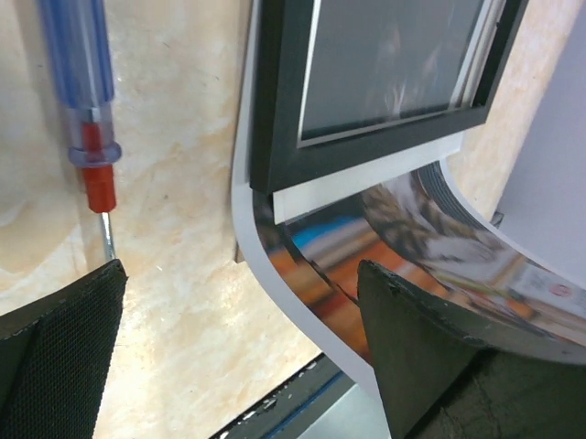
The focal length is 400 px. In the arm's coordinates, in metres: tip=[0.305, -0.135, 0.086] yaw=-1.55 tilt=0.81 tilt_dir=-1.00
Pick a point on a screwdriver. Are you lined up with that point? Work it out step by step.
Screwdriver: pixel (85, 87)
Where the gripper would land if it went straight down: (143, 206)
Error right in the image: about -0.027 m
Error up in the image: about 0.063 m
Image right, in the arm's axes = (cos(yaw), sin(yaw)) = (cos(-1.55), sin(-1.55)) = (0.021, -1.000)
Image up, in the arm's axes = (-sin(yaw), cos(yaw)) = (1.000, 0.021)
Move = error right * image right + error up * image up = -0.027 * (0.021, -1.000) + 0.063 * (1.000, 0.021) = (0.062, 0.028) m
Target = tip + move = (0.305, -0.135) + (0.062, 0.028) = (0.367, -0.107) m
Length of the move = sqrt(0.062^2 + 0.028^2) = 0.068 m
Lined up (within 0.02 m)? 0.068 >= 0.02, so no
